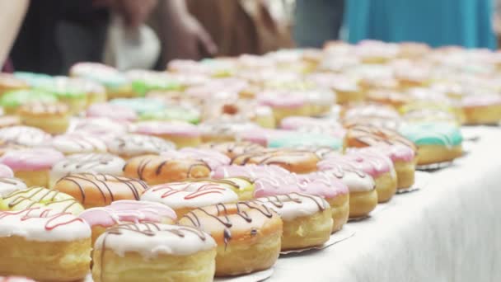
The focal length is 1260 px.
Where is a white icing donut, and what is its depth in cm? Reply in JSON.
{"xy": [154, 240], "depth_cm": 95.5}
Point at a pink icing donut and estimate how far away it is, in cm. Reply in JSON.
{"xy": [128, 213], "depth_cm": 103.9}
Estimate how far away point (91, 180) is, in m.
1.134
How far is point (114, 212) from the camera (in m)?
1.042
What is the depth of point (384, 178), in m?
1.267
